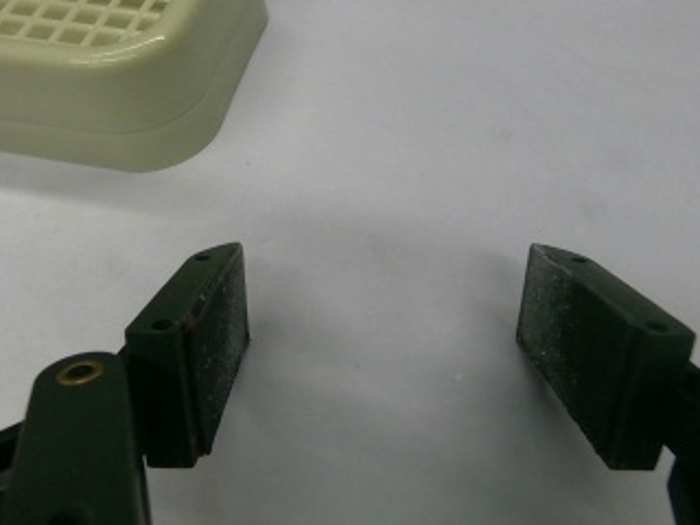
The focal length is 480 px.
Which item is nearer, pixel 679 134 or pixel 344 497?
pixel 344 497

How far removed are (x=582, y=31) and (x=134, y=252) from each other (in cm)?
16.1

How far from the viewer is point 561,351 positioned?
0.08m

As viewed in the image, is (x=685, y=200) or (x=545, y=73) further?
(x=545, y=73)

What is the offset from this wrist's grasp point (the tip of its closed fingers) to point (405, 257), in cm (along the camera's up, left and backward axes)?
(0.8, -0.6, -0.6)

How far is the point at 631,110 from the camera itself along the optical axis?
14.5 centimetres

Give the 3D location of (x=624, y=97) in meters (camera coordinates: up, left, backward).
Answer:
(0.051, -0.085, -0.148)

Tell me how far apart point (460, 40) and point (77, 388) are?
15.3 cm

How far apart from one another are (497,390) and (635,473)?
0.092 feet

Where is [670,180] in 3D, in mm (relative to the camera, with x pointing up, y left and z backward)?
(23, -89, -132)

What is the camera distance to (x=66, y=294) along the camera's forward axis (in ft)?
0.37

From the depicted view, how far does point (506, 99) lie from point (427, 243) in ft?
0.19

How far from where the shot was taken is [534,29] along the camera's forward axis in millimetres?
163

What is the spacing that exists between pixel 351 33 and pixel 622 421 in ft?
0.46

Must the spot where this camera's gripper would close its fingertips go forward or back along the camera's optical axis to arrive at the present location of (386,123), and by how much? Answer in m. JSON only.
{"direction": "forward", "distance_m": 0.028}

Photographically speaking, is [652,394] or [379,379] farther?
[379,379]

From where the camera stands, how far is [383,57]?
0.505ft

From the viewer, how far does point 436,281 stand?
0.379ft

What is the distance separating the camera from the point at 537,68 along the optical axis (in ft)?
0.50

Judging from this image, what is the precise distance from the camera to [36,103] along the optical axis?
0.367 ft

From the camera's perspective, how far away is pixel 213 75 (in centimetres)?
12.6

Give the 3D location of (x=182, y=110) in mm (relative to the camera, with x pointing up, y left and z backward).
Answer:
(38, 42, -119)

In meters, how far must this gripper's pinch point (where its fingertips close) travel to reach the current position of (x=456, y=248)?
0.02

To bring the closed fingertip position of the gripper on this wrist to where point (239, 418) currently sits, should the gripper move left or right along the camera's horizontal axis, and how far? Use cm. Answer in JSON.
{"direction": "left", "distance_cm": 3.1}

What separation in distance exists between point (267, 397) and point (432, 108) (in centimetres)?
9.6

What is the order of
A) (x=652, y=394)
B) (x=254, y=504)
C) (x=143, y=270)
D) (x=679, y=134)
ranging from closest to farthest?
(x=652, y=394)
(x=254, y=504)
(x=143, y=270)
(x=679, y=134)

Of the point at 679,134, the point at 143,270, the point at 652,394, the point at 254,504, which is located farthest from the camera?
the point at 679,134
